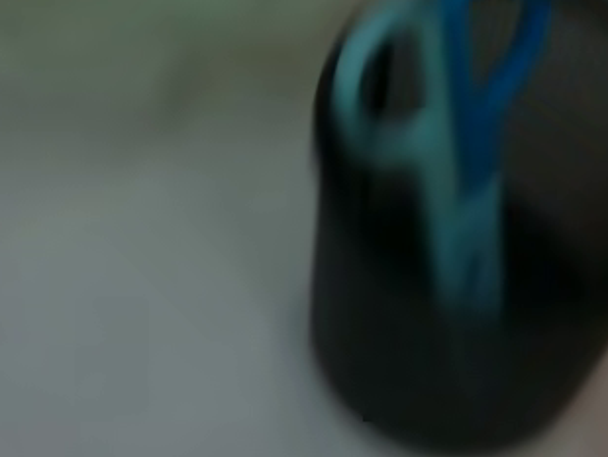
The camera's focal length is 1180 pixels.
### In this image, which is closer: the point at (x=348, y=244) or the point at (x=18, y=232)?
the point at (x=348, y=244)

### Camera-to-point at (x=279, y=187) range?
34.8 centimeters

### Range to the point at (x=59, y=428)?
31.9 centimeters

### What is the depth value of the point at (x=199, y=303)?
33.4 centimeters

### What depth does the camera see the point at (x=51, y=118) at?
35.7 centimeters

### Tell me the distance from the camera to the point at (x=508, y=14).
26.5 centimeters

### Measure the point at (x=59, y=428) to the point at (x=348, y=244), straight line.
11.1 centimeters

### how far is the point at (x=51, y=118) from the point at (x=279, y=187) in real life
7.2 centimeters

